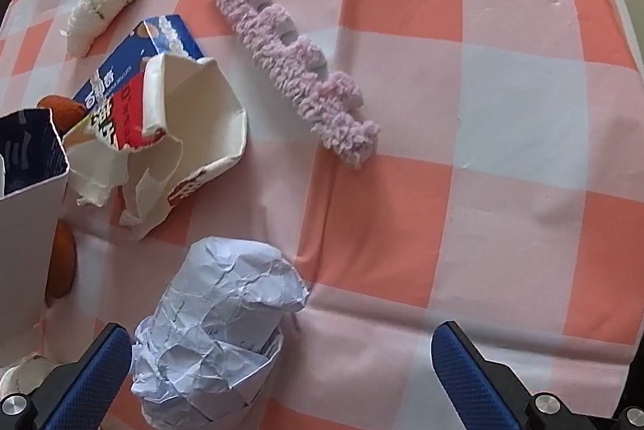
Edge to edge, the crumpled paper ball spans 4.9 centimetres.
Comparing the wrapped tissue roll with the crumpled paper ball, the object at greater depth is the wrapped tissue roll.
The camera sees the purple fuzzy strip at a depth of 14.9 centimetres.
